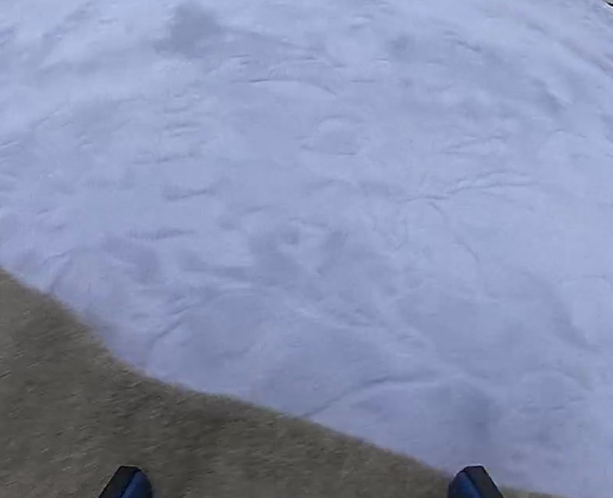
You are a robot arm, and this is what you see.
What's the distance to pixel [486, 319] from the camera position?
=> 125 millimetres
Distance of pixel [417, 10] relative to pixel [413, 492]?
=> 266 millimetres
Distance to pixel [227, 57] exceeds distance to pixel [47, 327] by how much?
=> 92 millimetres
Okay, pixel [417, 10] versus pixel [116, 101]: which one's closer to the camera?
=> pixel [116, 101]
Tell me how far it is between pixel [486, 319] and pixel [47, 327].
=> 118 millimetres
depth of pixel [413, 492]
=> 92 millimetres
